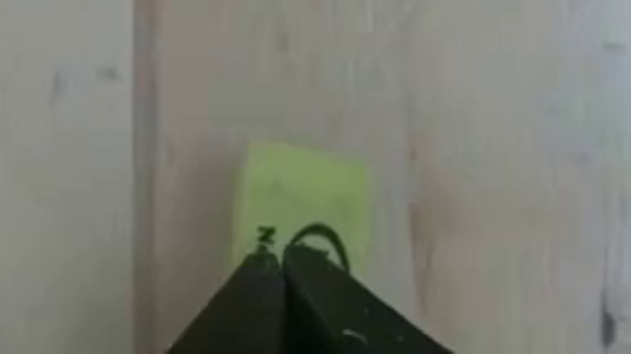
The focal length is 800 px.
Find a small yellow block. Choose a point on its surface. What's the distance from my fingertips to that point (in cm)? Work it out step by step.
Where the fingertips would meet: at (286, 284), depth ~ 11.0 cm
Small yellow block: at (297, 189), depth ~ 12.4 cm
Ahead = object depth - fingertip depth = 12.4 - 11.0 = 1.4 cm
Right of the fingertips ~ 0.3 cm
Down from the fingertips ~ -1.2 cm
Distance = sqrt(ahead**2 + right**2 + down**2) = sqrt(1.4**2 + 0.3**2 + (-1.2)**2) = 1.9 cm
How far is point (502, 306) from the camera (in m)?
0.128
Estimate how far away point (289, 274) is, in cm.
9.6
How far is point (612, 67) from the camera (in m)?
0.140
